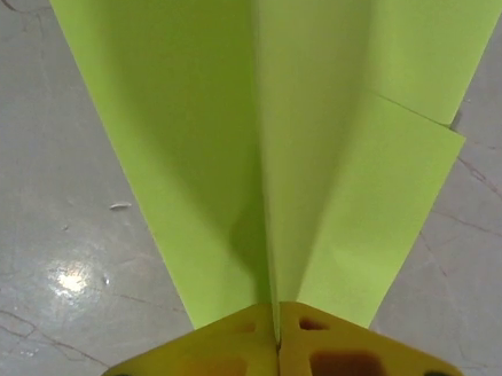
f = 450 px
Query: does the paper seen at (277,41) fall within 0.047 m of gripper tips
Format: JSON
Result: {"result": false}
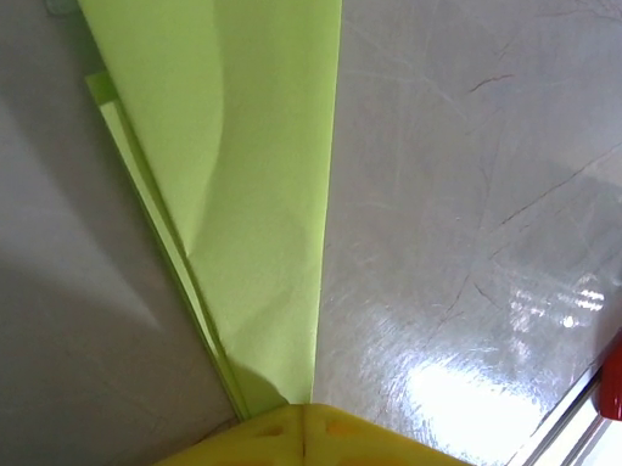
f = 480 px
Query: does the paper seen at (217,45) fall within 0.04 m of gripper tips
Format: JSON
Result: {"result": false}
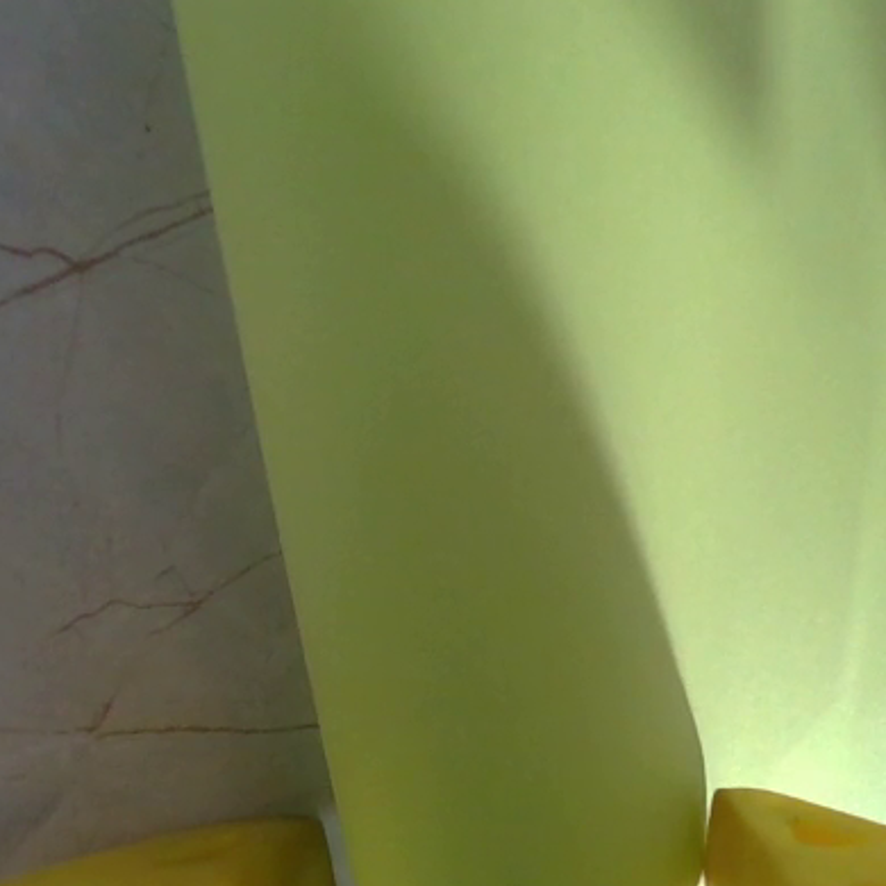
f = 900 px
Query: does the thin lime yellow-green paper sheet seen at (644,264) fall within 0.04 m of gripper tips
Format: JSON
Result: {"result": false}
